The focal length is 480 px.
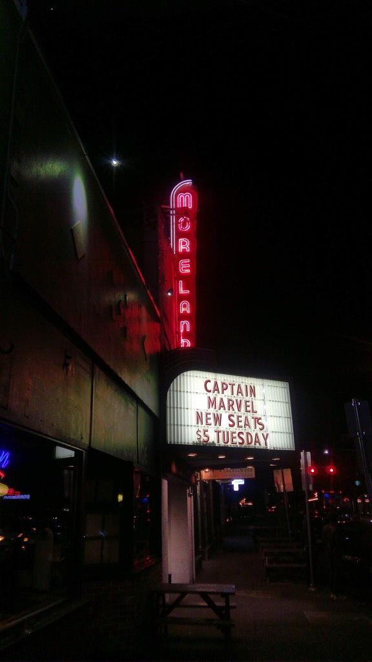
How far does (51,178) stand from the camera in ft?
15.2

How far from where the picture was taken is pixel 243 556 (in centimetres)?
2006

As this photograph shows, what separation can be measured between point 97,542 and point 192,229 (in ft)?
31.4

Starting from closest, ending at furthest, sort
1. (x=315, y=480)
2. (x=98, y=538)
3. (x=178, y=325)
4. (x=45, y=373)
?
(x=45, y=373), (x=98, y=538), (x=178, y=325), (x=315, y=480)

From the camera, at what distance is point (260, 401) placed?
1255 centimetres

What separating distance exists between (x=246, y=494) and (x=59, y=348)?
80.0 meters

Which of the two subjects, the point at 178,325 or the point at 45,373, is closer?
the point at 45,373

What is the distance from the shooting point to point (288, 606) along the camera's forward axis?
10273mm

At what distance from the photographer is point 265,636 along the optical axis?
26.3 feet

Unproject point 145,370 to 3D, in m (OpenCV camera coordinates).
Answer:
(-0.77, 0.75, 9.10)

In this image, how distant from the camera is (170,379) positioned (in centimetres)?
1091

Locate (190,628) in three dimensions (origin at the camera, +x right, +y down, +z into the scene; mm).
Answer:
(75, 5321, 8570)

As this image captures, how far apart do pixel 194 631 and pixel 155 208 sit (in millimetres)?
9615

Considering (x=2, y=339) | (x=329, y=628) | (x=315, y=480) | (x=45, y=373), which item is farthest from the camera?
(x=315, y=480)

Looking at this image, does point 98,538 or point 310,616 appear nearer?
point 98,538

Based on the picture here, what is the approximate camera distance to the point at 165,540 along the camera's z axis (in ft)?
32.8

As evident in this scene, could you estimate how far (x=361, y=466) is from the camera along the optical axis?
8.66 metres

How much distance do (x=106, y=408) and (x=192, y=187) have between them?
10.1m

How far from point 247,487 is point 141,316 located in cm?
6791

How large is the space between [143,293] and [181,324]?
179 inches

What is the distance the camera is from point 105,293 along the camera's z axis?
21.1 ft

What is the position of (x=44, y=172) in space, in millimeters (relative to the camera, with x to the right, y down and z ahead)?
(-1319, -1469, 4457)

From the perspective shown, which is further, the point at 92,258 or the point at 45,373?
the point at 92,258
